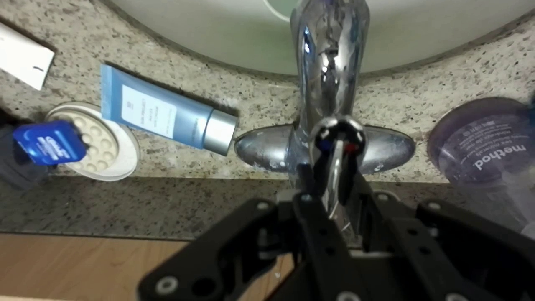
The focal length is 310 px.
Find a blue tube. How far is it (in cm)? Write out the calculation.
Location: (158, 109)
Opposite edges: (101, 88), (230, 142)
Apparent size = √((230 - 101)² + (142 - 88)²) = 140 px
Physical size ≈ 11.9 cm
Depth = focal length · physical size / apparent size = 310 · 11.9 / 140 = 26.4 cm
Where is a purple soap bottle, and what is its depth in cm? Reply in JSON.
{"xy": [480, 142], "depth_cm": 21.9}
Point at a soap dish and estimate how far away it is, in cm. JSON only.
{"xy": [100, 144], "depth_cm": 29.1}
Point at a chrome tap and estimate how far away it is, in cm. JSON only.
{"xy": [330, 70], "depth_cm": 16.2}
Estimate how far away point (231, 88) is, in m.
0.255
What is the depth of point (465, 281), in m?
0.074
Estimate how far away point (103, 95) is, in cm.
26.3
